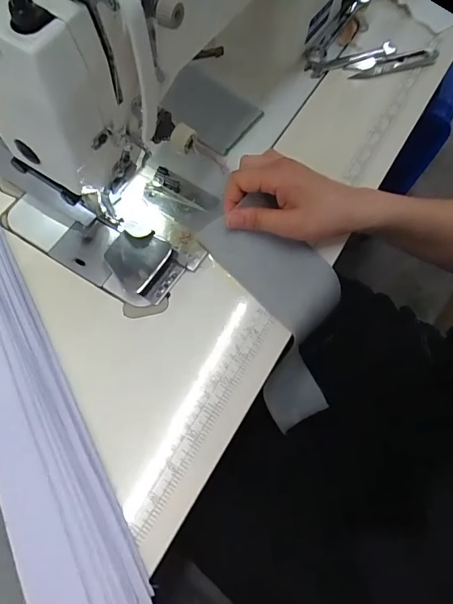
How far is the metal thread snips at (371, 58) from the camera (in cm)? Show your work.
Opposite edges: (310, 76), (436, 49)
Physical span: about 15.9 cm
Apparent span = sqrt((436 - 310)^2 + (76 - 49)^2) = 129 px
Focal length: about 410 px
Distance from the camera = focal length * physical span / apparent span = 410 * 15.9 / 129 = 50.5 cm
